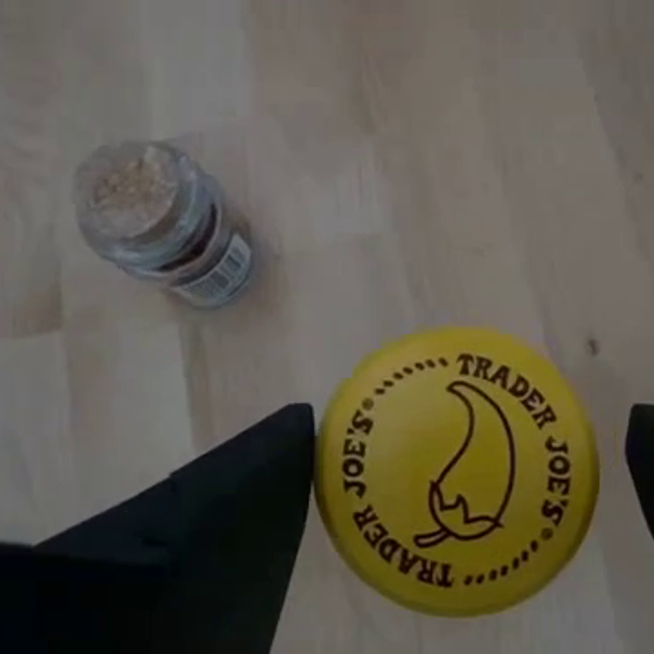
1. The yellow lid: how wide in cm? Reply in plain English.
Width-wise, the yellow lid comes in at 4.3 centimeters.
